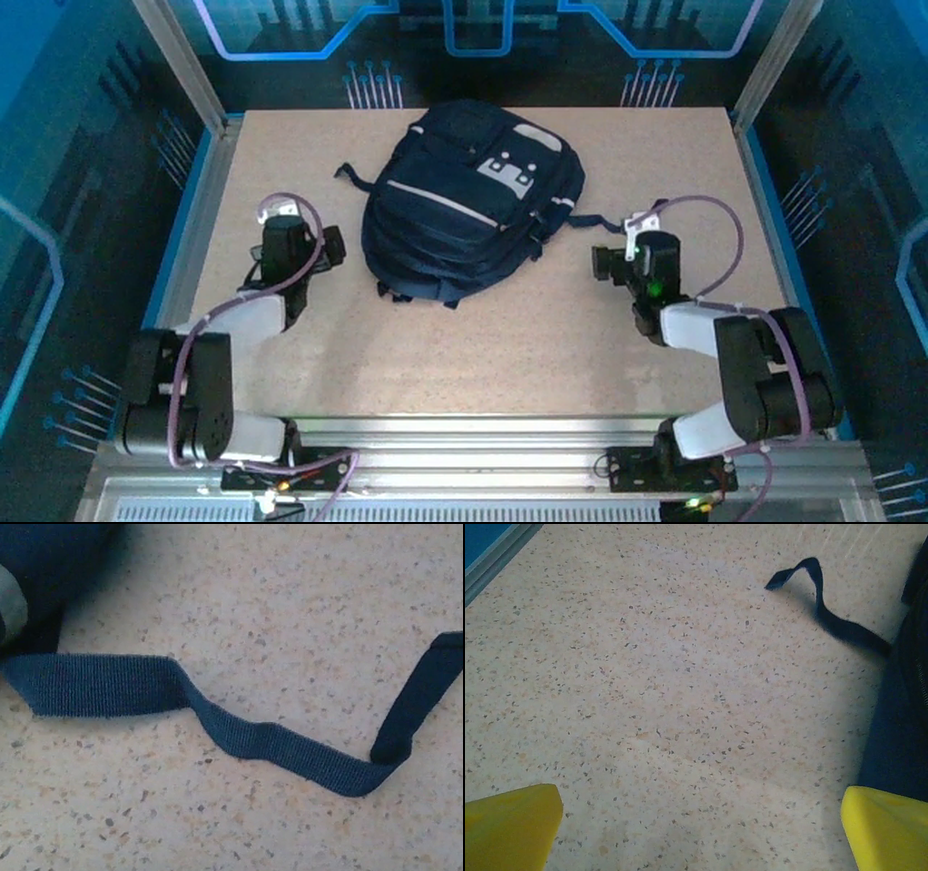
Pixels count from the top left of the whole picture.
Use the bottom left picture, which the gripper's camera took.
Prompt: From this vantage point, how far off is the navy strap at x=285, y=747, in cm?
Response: Roughly 16.7 centimeters.

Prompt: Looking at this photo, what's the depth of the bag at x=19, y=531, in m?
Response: Roughly 0.174 meters.

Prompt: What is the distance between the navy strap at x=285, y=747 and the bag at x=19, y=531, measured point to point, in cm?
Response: Roughly 12.7 centimeters.

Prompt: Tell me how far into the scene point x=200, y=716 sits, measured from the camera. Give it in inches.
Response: Roughly 7.0 inches.

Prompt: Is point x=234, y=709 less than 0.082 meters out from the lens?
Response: No.

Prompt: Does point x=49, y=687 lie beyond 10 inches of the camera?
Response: No.

